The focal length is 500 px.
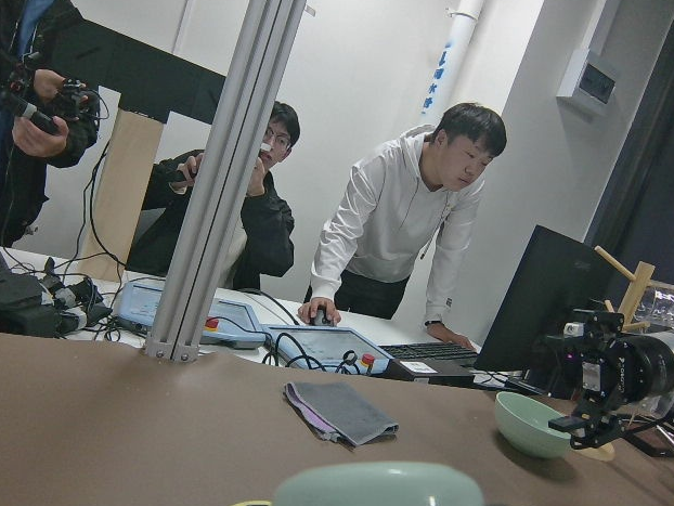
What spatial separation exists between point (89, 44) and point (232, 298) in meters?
0.688

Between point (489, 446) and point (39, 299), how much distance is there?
68.2cm

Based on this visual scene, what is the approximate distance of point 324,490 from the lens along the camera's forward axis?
0.182m

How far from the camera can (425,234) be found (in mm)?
1685

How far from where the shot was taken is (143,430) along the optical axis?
51.6 centimetres

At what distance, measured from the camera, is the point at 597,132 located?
273.5 cm

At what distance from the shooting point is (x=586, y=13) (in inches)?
96.78

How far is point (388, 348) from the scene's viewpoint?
1.346m

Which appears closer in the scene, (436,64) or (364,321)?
(364,321)

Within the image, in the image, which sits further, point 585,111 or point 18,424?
point 585,111

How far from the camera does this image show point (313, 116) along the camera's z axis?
2.730m

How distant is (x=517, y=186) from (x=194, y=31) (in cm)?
175.2

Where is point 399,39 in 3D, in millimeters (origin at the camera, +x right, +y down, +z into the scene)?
(347, -1190, 2812)

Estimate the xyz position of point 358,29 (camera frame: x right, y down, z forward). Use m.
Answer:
(0.113, -1.193, 2.698)

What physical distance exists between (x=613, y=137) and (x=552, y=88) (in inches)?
23.51

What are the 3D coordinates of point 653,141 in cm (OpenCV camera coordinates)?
(176.1, -62.1, 278.5)

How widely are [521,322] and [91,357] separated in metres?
0.821

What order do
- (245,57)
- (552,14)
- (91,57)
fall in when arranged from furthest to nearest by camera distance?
(552,14) > (91,57) > (245,57)

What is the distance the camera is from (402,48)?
2837 mm

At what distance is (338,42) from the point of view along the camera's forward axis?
267.5 cm

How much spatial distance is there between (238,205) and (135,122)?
621 millimetres

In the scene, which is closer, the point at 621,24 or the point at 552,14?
the point at 552,14

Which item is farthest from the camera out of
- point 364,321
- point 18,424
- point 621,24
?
point 621,24
